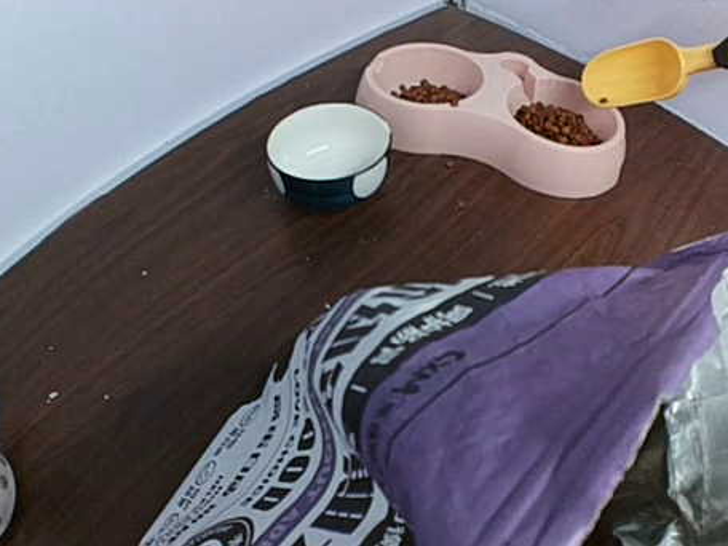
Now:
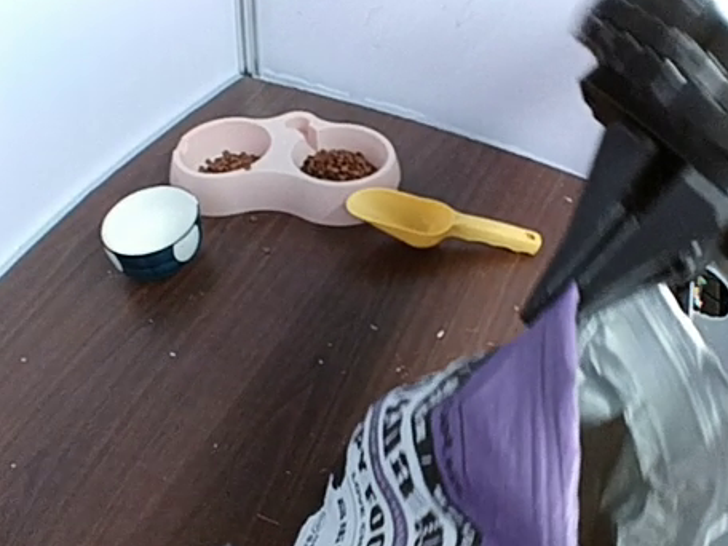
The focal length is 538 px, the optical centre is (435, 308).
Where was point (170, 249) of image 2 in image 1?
[349, 181]
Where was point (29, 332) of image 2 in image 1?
[158, 242]
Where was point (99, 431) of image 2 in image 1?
[219, 381]
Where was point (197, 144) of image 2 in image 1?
[394, 65]
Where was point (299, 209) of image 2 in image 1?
[506, 166]
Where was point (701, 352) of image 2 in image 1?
moved
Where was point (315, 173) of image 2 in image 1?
[531, 127]
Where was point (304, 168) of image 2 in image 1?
[518, 118]
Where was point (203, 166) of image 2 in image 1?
[396, 92]
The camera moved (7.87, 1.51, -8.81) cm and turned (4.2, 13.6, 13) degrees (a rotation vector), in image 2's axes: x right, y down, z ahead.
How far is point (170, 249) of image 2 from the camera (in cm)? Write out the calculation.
Match in image 1: (349, 181)
Lens distortion: too large to triangulate
Depth by eye ≈ 49.8 cm
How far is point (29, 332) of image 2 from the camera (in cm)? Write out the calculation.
Match in image 1: (158, 242)
Lens distortion: too large to triangulate
Depth by eye ≈ 47.4 cm
